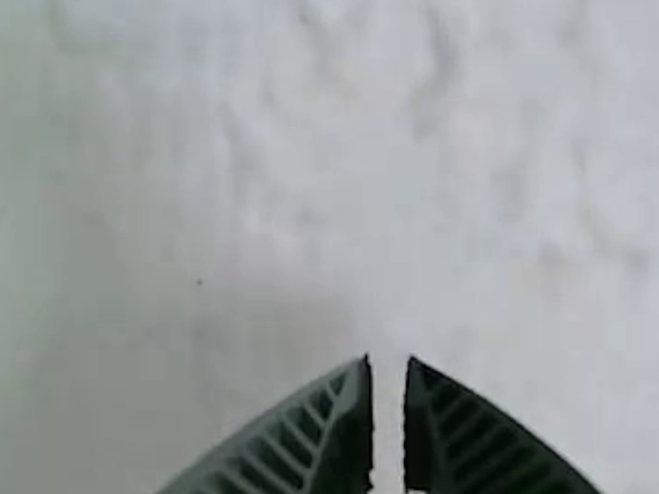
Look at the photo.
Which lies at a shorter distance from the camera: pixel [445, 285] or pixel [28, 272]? pixel [445, 285]
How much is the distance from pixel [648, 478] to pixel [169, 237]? about 112 mm
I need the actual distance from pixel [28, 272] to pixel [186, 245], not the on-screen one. about 40 mm
